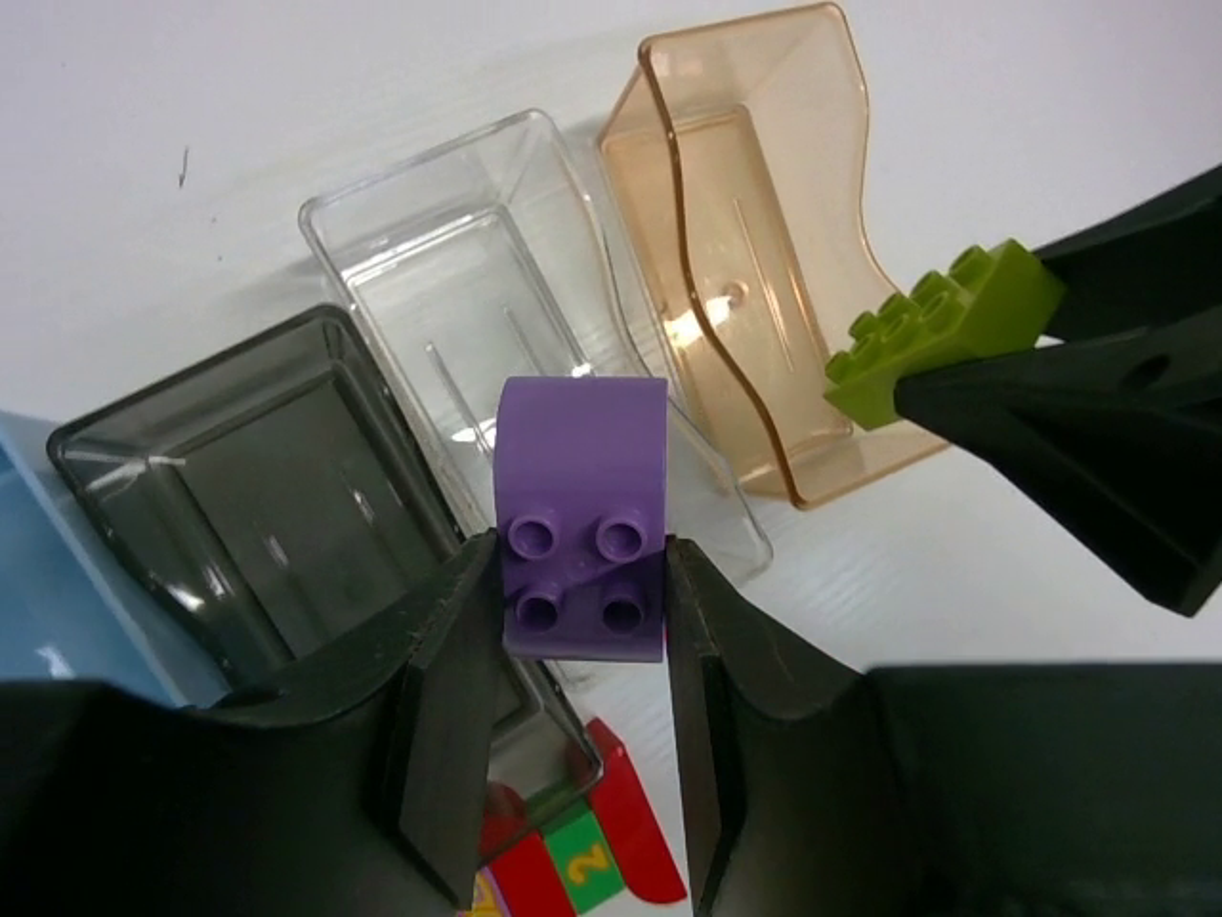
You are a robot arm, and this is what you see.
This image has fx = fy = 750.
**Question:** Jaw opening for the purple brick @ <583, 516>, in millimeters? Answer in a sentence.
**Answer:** To grasp the purple brick @ <583, 516>, the gripper must open about 31 millimeters.

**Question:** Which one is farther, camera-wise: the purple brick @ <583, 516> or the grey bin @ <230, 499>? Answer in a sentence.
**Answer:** Of the purple brick @ <583, 516> and the grey bin @ <230, 499>, the one farther from the camera is the grey bin.

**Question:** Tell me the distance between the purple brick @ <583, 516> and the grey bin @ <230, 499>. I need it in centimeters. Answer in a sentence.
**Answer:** From the purple brick @ <583, 516> to the grey bin @ <230, 499> it is 17 centimeters.

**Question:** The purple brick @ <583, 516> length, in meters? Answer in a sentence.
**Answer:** The overall length of the purple brick @ <583, 516> works out to 0.05 meters.

